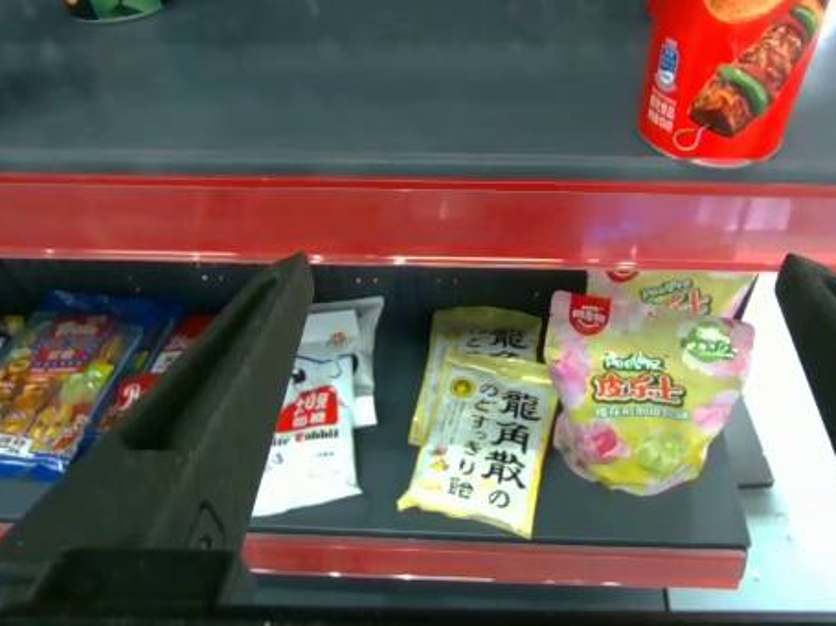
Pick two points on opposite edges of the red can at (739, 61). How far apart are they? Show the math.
Physical size ≈ 6.2 cm
Edge pixels: (648, 55), (806, 67)
Size in the image = √((806 - 648)² + (67 - 55)²) = 158 px
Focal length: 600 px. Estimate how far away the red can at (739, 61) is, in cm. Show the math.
Depth = focal length × physical size / size in the image = 600 × 6.2 / 158 = 23.5 cm
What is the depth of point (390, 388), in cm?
70.3
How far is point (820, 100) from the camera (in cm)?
30.7
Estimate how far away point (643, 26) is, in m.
0.380
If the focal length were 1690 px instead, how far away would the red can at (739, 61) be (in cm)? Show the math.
Depth = focal length × physical size / size in the image = 1690 × 6.2 / 158 = 66.3 cm
